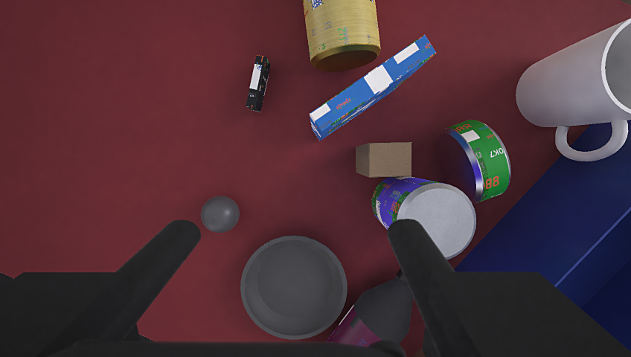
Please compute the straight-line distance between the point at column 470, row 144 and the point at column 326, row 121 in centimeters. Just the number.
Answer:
14.9
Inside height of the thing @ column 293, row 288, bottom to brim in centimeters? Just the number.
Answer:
1.8
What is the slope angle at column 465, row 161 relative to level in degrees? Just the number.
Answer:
90
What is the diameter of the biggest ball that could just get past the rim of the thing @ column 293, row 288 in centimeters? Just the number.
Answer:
11.5
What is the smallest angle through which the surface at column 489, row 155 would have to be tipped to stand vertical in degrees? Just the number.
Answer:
80
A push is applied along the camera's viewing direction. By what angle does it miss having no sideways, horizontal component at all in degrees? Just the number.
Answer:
4
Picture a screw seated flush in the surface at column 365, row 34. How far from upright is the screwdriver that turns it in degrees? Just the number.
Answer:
29
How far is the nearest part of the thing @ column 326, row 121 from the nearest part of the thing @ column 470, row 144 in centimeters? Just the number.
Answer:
6.6
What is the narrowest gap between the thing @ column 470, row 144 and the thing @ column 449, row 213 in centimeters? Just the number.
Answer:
2.7
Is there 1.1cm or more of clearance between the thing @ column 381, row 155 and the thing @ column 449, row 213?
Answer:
No.
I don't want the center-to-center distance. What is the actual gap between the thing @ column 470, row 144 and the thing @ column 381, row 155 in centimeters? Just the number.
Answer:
5.0
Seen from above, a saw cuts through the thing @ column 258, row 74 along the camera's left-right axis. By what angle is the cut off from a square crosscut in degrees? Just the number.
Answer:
9
